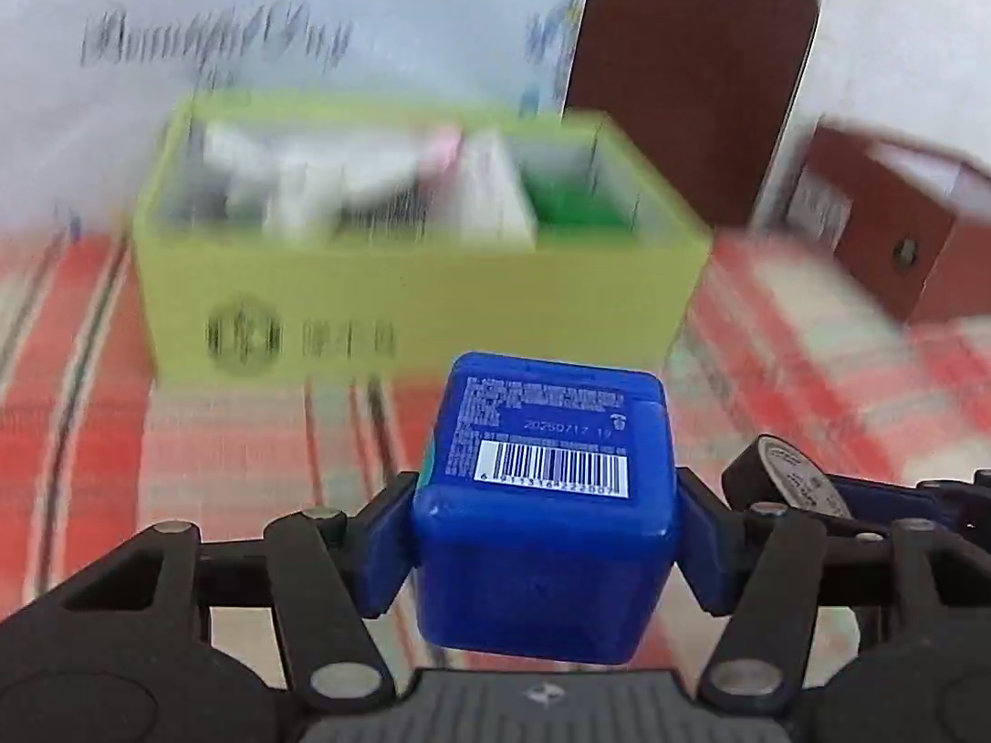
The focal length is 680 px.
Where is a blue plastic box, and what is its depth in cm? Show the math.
Location: (546, 518)
Edge pixels: (415, 494), (677, 525)
Span in the image = √((677 - 415)² + (525 - 494)²) = 264 px
True span ≈ 4.8 cm
Depth = focal length × true span / span in the image = 680 × 4.8 / 264 = 12.4 cm
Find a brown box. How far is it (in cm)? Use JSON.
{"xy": [921, 229], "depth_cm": 47.7}
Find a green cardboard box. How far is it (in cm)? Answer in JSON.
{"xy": [236, 303], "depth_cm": 27.7}
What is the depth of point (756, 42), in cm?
48.9
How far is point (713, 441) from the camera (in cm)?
36.0
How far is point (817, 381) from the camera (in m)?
0.423
